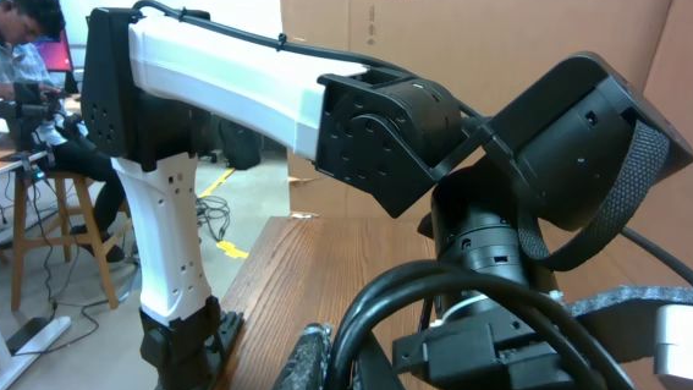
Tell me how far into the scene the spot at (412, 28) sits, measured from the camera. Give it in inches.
Approx. 34.9 inches
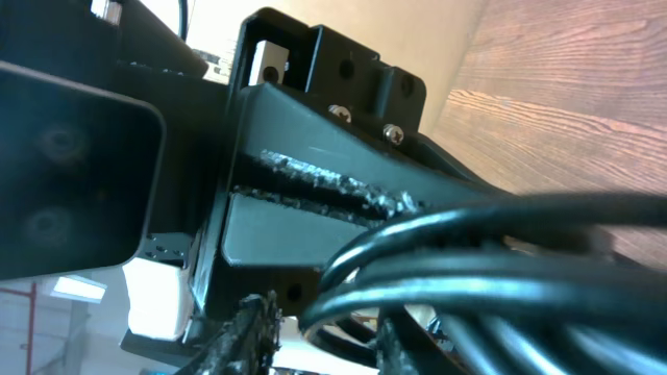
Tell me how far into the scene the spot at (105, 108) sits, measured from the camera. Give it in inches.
Approx. 2.9 inches
